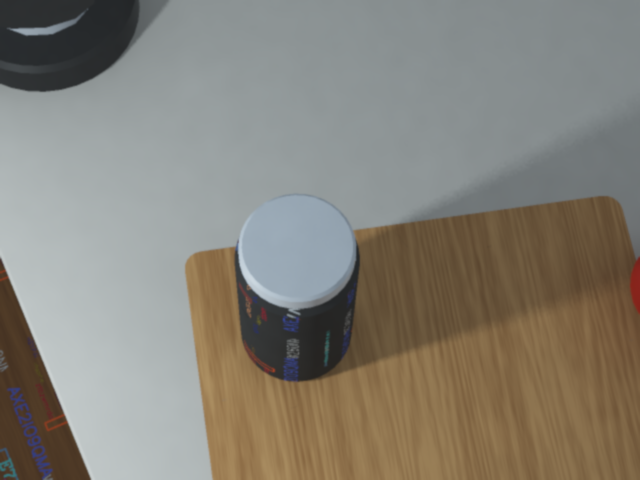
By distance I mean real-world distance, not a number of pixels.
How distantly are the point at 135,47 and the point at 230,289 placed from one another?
209mm

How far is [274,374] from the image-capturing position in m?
0.971

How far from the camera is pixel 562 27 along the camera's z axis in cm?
109.8

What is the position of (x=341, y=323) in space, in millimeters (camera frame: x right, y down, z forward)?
(14, 53, 906)

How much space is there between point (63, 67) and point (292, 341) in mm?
288

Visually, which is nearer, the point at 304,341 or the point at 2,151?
the point at 304,341

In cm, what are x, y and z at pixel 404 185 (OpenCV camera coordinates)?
(6.1, -3.9, 104.3)

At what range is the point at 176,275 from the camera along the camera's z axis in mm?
1012

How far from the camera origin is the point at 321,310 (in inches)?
33.90

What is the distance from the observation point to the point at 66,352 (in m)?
0.988

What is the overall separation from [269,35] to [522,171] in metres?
0.217

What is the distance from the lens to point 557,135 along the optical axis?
3.483 ft

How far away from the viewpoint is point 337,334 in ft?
3.013

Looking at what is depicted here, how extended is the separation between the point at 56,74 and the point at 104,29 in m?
0.048

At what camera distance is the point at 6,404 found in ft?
5.352

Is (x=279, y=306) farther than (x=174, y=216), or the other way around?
(x=174, y=216)

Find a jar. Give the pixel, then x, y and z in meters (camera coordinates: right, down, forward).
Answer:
(296, 286), at (-0.014, 0.027, 0.847)

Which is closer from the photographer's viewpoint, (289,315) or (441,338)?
(289,315)
